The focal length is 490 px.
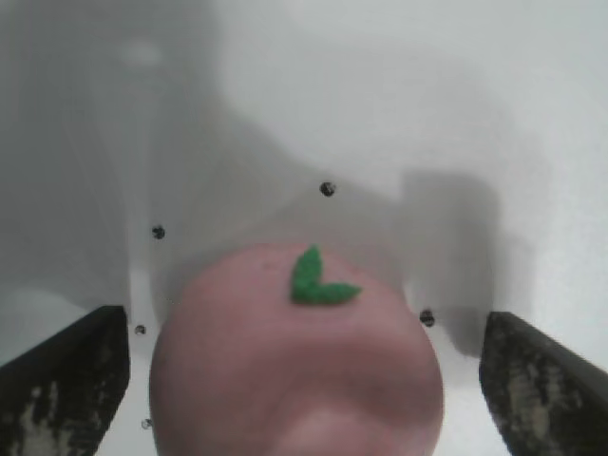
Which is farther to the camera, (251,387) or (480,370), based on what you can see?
(480,370)

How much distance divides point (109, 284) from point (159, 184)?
28 millimetres

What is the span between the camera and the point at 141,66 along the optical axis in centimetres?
11.0

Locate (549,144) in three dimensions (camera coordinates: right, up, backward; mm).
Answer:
(56, 17, -113)

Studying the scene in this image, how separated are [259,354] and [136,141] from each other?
57 millimetres

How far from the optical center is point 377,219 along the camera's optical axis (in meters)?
0.117

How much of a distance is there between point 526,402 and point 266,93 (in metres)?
0.087

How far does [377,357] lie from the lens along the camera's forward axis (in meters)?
0.095

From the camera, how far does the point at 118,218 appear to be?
4.61 inches

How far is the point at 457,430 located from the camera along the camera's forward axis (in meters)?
0.130

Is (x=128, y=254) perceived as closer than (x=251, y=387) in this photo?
No

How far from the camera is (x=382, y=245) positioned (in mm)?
119

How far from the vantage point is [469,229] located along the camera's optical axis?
0.386 ft

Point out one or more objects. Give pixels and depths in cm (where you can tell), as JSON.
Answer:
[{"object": "peach", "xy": [295, 366], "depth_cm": 9.2}, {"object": "small green leaf", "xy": [315, 281]}]

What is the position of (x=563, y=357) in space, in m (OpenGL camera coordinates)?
(0.050, -0.027, -0.095)

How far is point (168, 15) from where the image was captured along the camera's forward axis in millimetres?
108

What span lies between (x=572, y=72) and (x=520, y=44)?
0.013 m
